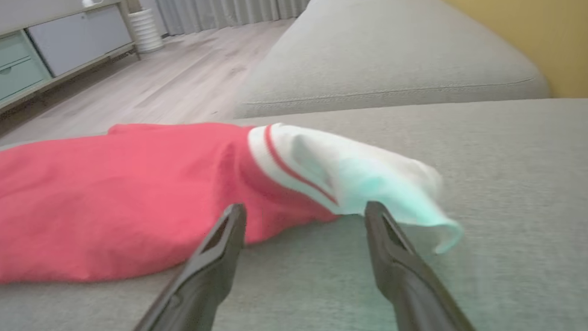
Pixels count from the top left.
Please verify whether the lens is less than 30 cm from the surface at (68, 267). Yes.
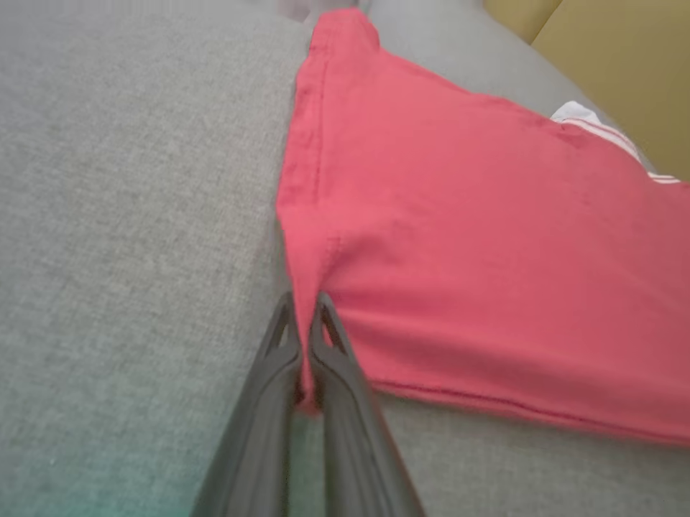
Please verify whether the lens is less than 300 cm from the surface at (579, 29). Yes.
